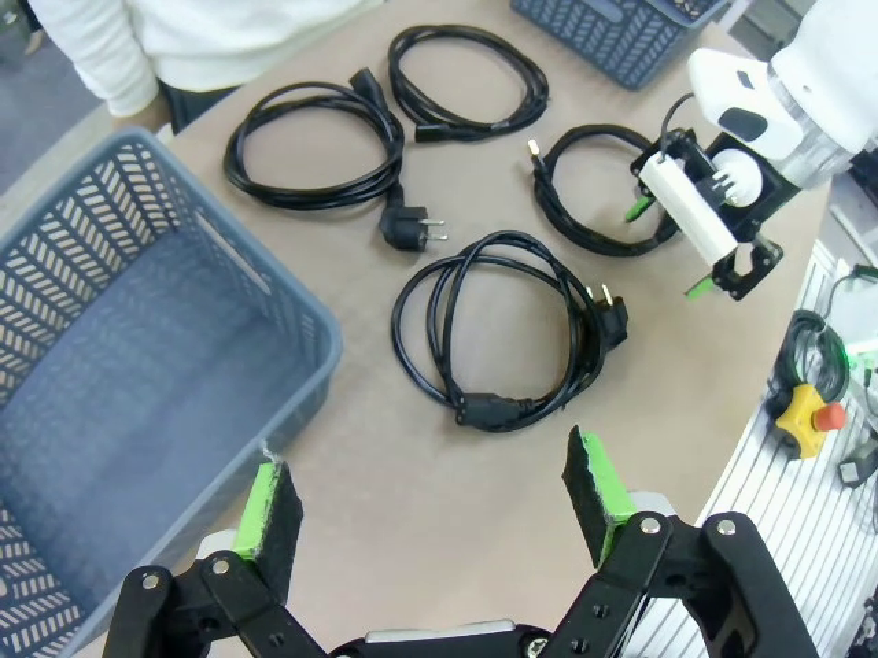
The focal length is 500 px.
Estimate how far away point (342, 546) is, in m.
0.335
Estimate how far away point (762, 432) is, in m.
0.585
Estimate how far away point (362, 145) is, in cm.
43.2
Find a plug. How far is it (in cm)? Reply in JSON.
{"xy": [404, 225], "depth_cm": 38.4}
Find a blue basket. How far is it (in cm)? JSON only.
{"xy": [166, 352], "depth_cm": 34.7}
